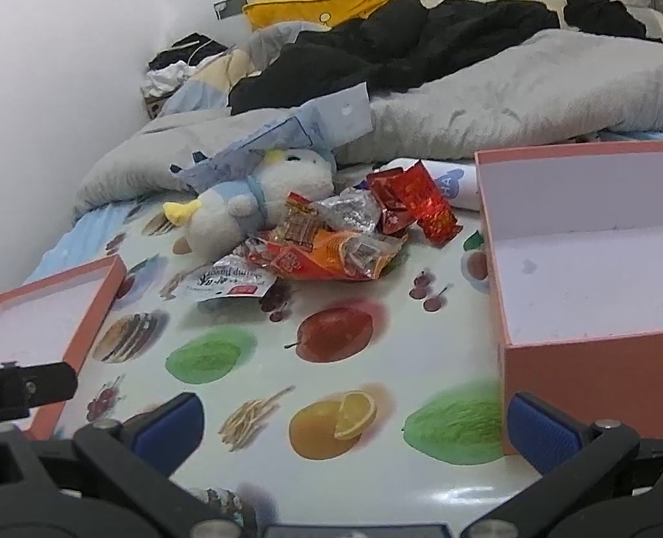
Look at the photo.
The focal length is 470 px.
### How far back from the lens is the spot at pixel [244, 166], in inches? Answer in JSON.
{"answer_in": 26.2}

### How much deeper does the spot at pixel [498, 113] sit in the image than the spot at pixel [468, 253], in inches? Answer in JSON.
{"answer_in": 6.9}

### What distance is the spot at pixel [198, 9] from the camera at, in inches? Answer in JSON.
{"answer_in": 80.3}

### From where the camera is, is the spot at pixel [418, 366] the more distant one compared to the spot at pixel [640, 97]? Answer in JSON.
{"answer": false}

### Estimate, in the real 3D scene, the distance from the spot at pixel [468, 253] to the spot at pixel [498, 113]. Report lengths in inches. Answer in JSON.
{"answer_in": 12.5}

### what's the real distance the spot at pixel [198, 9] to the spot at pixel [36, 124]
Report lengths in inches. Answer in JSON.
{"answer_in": 45.1}

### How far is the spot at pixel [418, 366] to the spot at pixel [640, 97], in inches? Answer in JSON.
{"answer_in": 24.0}

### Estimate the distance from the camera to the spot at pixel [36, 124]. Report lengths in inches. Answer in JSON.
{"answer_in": 50.9}

